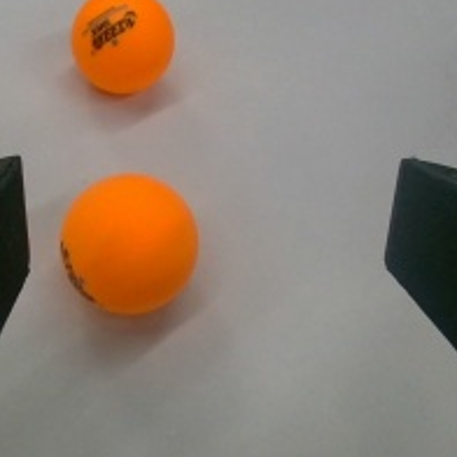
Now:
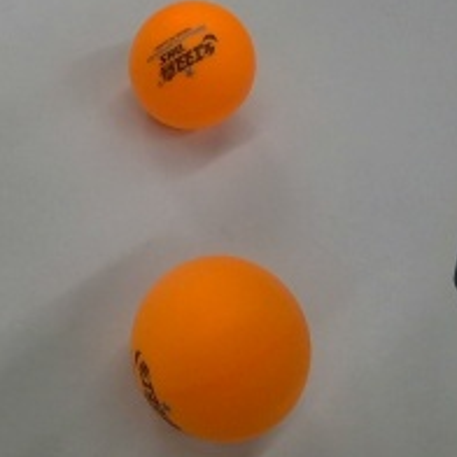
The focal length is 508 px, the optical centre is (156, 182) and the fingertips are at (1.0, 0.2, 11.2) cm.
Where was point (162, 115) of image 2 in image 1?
[97, 80]
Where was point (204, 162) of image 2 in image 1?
[135, 120]
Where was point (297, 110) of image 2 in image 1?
[219, 81]
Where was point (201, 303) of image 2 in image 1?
[110, 202]
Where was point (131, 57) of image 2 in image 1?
[72, 34]
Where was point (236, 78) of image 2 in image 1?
[156, 47]
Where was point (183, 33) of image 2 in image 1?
[109, 11]
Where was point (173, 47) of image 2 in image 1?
[101, 22]
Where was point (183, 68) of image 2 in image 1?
[109, 39]
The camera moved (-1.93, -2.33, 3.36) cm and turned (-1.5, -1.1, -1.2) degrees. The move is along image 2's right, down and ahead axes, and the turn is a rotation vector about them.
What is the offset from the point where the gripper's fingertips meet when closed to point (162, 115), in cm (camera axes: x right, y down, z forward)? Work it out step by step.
Match in image 1: (97, 80)
Lens distortion: small
Corrected for the turn = (97, 80) rotated by (1.5, 1.1, 1.2) degrees = (109, 65)
Disparity in x = 109 - 162 = -53 px
Pixels from centre = 109 - 156 = -47 px
Depth = (focal length · move right - pixels from centre · move ahead) / disparity = (508 · (-1.93) - (-47) · 3.36) / (-53) = (-980.44 - (-157.92)) / (-53) = -822.52 / (-53) = 15.5 cm
Right of the camera = (x - centre x) · depth / focal length = (162 - 156) · 15.5 / 508 = 0.2 cm
Down from the camera = (y - centre y) · depth / focal length = (115 - 182) · 15.5 / 508 = -2.0 cm
From the fingertips = (right, down, depth) - fingertips = (0.2, -2.0, 15.5) - (1.0, 0.2, 11.2) = (-0.8, -2.2, 4.3) cm
Between the fingers? no
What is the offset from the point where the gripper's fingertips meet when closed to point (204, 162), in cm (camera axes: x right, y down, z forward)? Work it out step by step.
Match in image 1: (135, 120)
Lens distortion: small
Corrected for the turn = (135, 120) rotated by (1.5, 1.1, 1.2) degrees = (146, 106)
Disparity in x = 146 - 204 = -58 px
Pixels from centre = 146 - 156 = -10 px
Depth = (focal length · move right - pixels from centre · move ahead) / disparity = (508 · (-1.93) - (-10) · 3.36) / (-58) = (-980.44 - (-33.6)) / (-58) = -946.84 / (-58) = 16.3 cm
Right of the camera = (x - centre x) · depth / focal length = (204 - 156) · 16.3 / 508 = 1.5 cm
Down from the camera = (y - centre y) · depth / focal length = (162 - 182) · 16.3 / 508 = -0.6 cm
From the fingertips = (right, down, depth) - fingertips = (1.5, -0.6, 16.3) - (1.0, 0.2, 11.2) = (0.5, -0.8, 5.1) cm
Between the fingers? no
